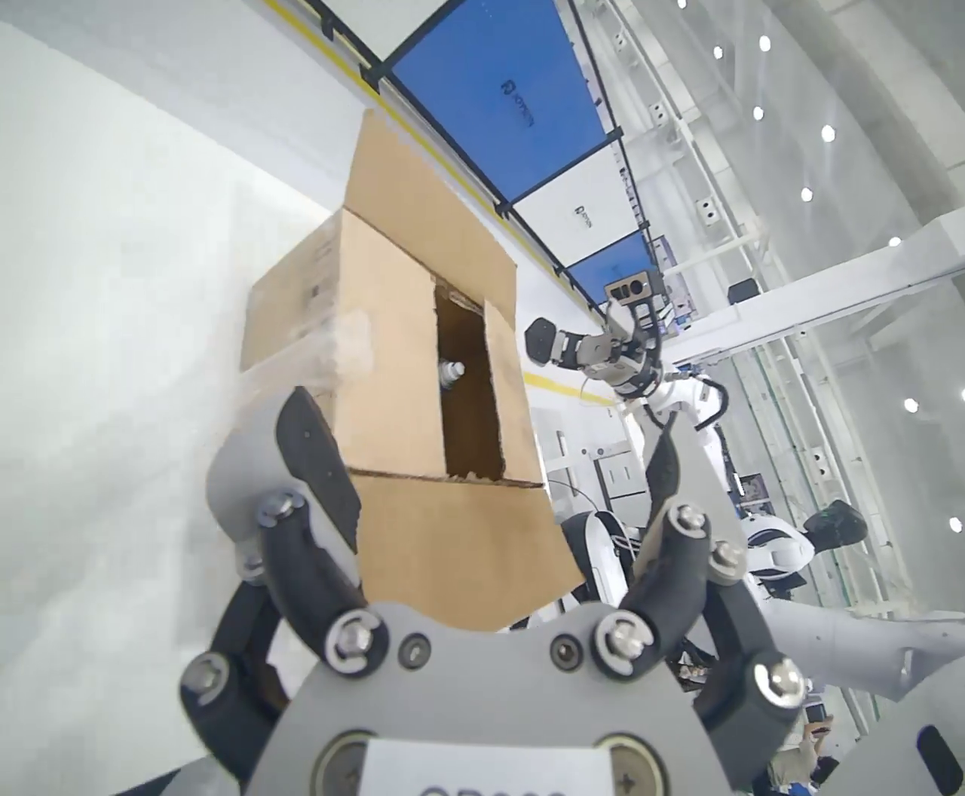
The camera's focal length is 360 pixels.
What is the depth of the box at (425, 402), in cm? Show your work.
Physical size: about 39.8 cm
Endpoints: (325, 223), (539, 607)
Apparent size = sqrt((539 - 325)^2 + (607 - 223)^2) = 440 px
Distance from the camera = focal length * physical size / apparent size = 360 * 39.8 / 440 = 32.6 cm
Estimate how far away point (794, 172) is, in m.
6.741
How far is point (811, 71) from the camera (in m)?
5.747
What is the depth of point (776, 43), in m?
6.033
